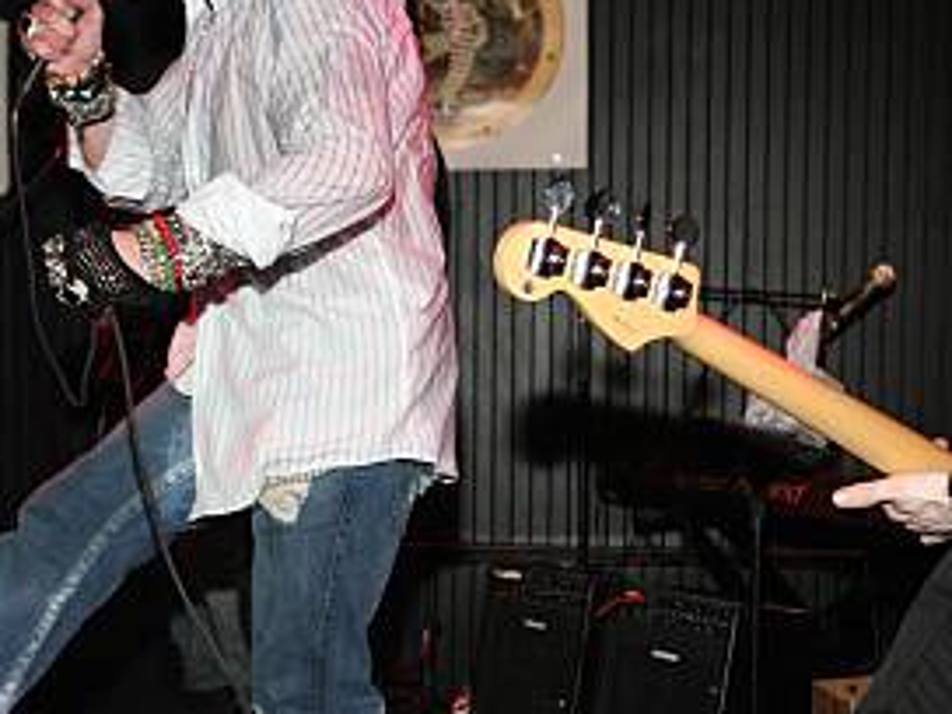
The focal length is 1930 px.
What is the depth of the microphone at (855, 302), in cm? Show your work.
Edge pixels: (822, 326), (896, 268)
Actual size across the line of sight ≈ 24.6 cm
Apparent size = sqrt((896 - 822)^2 + (326 - 268)^2) = 94 px
Depth = focal length * actual size / apparent size = 1930 * 24.6 / 94 = 505.1 cm
